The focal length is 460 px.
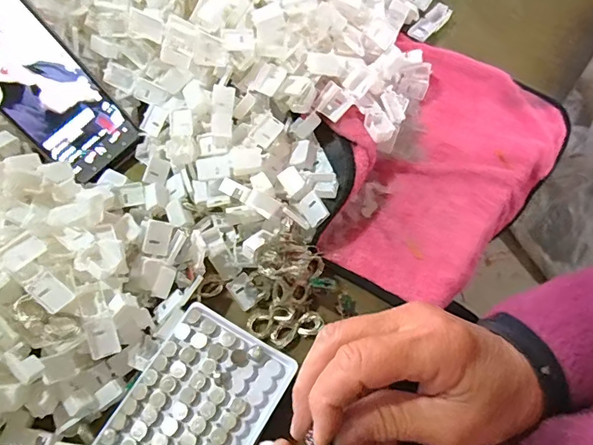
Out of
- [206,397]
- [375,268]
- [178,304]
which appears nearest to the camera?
[206,397]

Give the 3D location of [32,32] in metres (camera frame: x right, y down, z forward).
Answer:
(-0.212, -0.151, 0.389)

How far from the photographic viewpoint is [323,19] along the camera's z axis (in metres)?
0.40

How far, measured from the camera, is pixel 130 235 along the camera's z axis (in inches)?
14.79

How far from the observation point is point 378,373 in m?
0.21

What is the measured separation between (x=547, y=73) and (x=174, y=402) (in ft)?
1.55

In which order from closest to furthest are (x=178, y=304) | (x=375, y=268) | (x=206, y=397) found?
1. (x=206, y=397)
2. (x=178, y=304)
3. (x=375, y=268)

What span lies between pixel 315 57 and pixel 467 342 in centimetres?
28.2

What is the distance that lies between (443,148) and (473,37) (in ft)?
0.51

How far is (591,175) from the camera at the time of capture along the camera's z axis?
1.02m

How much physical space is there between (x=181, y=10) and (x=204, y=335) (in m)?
0.29

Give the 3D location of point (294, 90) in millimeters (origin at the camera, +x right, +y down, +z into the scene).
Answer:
(-1, -112, 405)

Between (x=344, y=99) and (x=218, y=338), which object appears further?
(x=344, y=99)

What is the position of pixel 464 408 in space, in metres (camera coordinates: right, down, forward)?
(0.083, 0.092, 0.220)

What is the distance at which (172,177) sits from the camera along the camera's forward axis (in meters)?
0.42

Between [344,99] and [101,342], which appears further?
[344,99]

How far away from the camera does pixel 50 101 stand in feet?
1.31

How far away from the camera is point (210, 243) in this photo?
1.297ft

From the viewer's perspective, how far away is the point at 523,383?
225mm

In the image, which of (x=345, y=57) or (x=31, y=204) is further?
(x=345, y=57)

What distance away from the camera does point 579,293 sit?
0.27m

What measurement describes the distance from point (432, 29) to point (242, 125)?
0.771 feet

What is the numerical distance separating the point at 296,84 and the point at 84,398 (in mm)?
298
